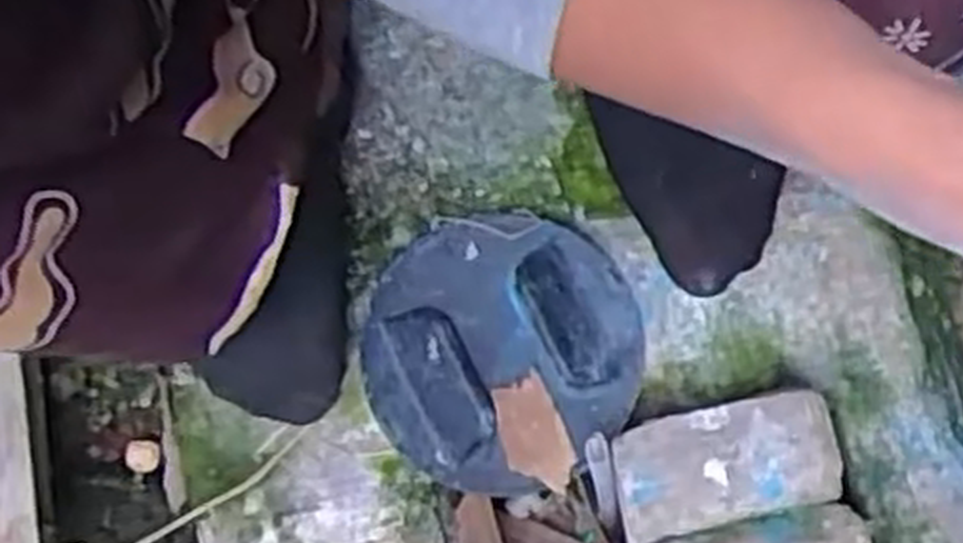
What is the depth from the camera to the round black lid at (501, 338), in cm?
60.8
